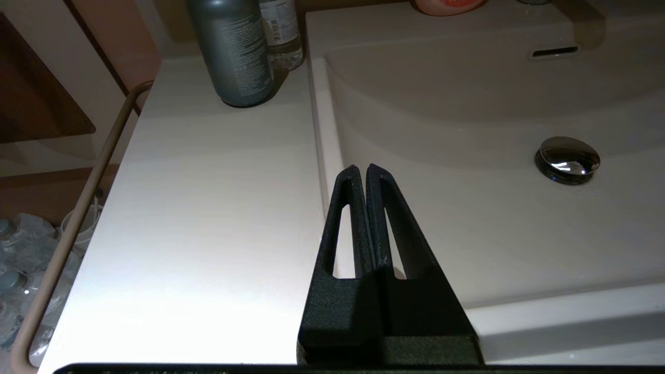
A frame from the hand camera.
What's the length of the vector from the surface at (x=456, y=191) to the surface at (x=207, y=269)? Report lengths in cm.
It comes to 29.1 cm.
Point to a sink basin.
(x=467, y=218)
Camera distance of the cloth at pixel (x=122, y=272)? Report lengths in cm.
No cloth in view, so I can't say.
